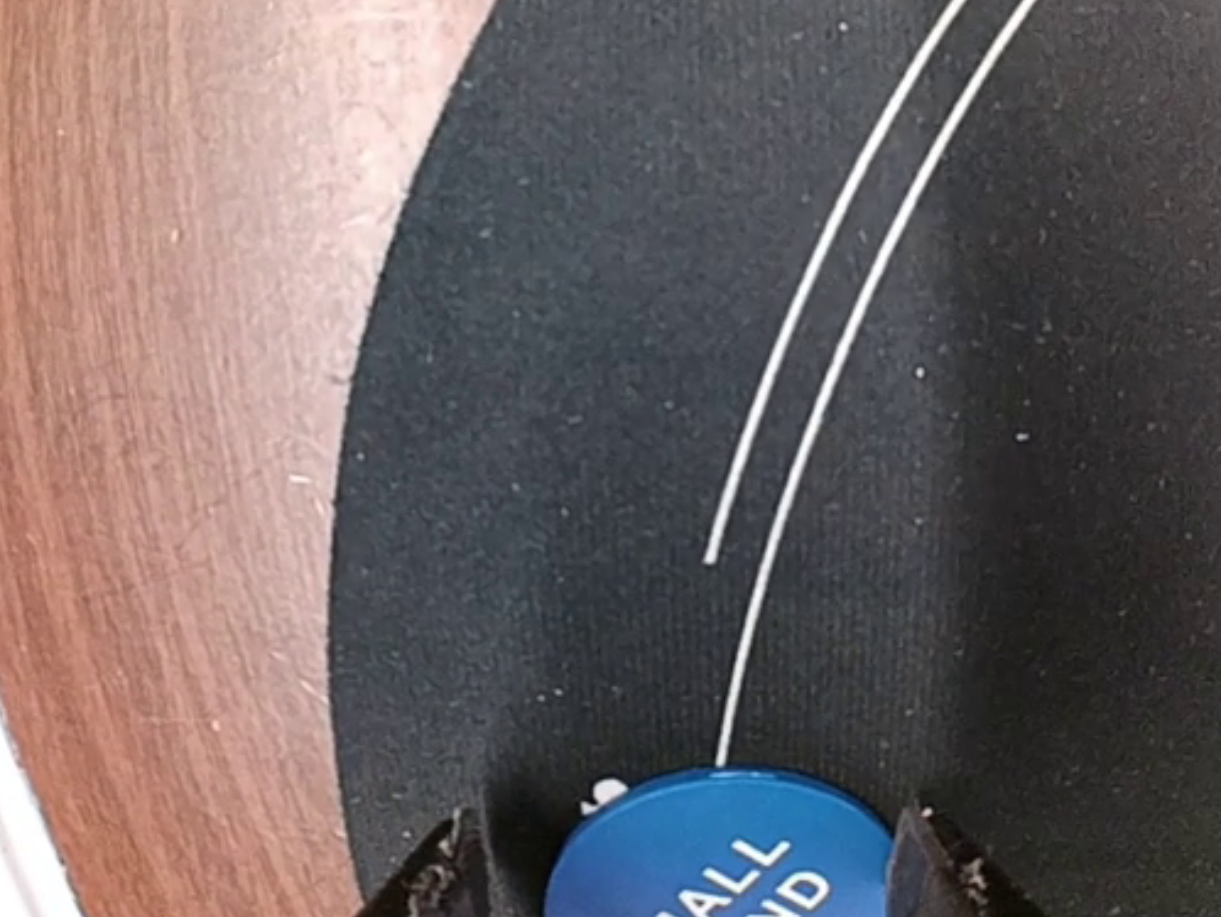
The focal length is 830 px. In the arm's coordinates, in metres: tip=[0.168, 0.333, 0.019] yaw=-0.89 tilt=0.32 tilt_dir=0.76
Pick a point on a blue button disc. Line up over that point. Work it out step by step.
Blue button disc: at (726, 888)
Where the gripper would land: (695, 851)
Gap right in the image ≈ 0.004 m
Gap up in the image ≈ -0.006 m
Image right, in the arm's axes = (cos(yaw), sin(yaw)) = (cos(-0.89), sin(-0.89)) = (0.629, -0.777)
Image up, in the arm's axes = (-sin(yaw), cos(yaw)) = (0.777, 0.629)
Move = gap right · image right + gap up · image up = 0.004 · (0.629, -0.777) + (-0.006) · (0.777, 0.629) = (-0.002, -0.007) m
New position = tip + move = (0.168, 0.333) + (-0.002, -0.007) = (0.166, 0.326) m
Distance to move = √((-0.002)² + (-0.007)²) = 0.007 m
Lined up before moving (within 0.02 m)? 0.007 < 0.02, so yes
